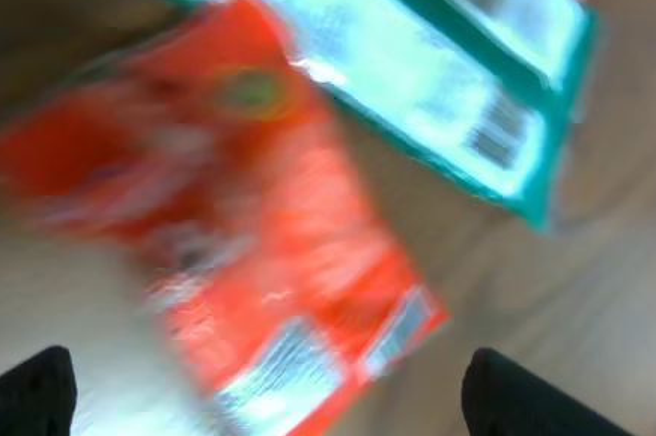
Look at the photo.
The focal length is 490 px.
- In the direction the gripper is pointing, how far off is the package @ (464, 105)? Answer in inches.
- 6.0 inches
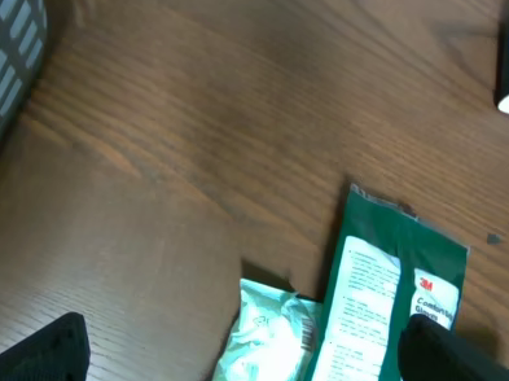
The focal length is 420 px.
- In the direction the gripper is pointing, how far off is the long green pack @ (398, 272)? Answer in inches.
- 7.4 inches
